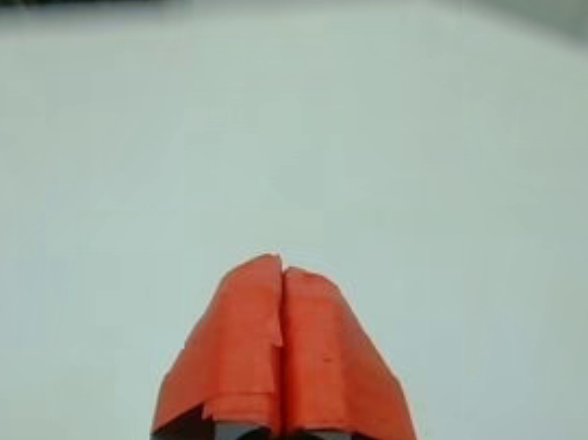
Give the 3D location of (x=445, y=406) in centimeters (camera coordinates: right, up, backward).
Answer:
(6.7, -8.1, -27.8)

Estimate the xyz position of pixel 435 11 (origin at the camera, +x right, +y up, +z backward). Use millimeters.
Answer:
(220, 319, -1103)

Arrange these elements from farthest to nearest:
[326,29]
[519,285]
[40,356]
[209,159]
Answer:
[326,29] > [209,159] > [519,285] > [40,356]

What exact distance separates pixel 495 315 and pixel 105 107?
0.380 m

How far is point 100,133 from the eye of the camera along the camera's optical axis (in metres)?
0.523

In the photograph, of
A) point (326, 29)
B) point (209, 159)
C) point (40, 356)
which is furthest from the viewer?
point (326, 29)

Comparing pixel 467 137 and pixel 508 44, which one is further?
pixel 508 44

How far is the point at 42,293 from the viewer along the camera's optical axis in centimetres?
32.2

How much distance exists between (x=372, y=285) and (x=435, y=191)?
153 millimetres

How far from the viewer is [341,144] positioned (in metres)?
0.556

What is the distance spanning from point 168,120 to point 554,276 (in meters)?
0.333

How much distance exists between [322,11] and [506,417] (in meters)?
0.827

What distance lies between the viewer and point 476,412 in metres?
0.277

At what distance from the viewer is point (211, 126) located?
1.834 feet

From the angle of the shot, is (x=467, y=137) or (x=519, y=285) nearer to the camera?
(x=519, y=285)

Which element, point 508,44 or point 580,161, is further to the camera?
point 508,44

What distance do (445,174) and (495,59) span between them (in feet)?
1.398

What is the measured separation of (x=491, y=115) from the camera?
67.1cm

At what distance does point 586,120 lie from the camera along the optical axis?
2.293 feet

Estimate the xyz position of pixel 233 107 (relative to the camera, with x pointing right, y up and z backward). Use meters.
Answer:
(-0.054, 0.098, -0.608)

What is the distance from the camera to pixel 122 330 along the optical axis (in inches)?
11.91

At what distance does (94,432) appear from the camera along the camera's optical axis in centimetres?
24.2

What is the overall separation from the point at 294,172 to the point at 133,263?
17.3 centimetres
